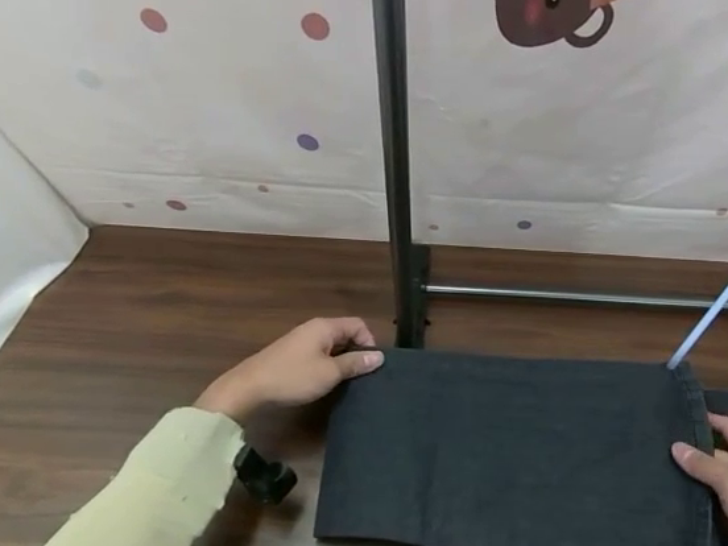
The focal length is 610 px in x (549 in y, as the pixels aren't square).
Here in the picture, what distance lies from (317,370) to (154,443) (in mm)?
124

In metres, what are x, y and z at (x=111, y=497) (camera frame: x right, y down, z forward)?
(-0.155, 0.157, 0.414)

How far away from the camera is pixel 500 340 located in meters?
0.597

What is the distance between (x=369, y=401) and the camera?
0.516 metres

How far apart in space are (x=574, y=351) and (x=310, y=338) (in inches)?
10.18

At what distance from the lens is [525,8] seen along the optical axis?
41.1 centimetres

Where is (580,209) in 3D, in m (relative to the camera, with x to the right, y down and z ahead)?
(0.225, -0.073, 0.609)

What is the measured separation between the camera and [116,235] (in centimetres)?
76.8

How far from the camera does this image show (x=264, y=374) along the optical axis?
0.476m

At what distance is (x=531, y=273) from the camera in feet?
2.146

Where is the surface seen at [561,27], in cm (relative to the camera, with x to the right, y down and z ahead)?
(14.0, -19.6, 42.2)

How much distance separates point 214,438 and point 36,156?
40.2 cm

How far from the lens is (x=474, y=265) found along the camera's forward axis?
0.665 metres

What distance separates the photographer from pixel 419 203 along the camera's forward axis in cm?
64.4

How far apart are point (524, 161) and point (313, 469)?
14.31 inches

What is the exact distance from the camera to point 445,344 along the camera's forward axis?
1.972 feet
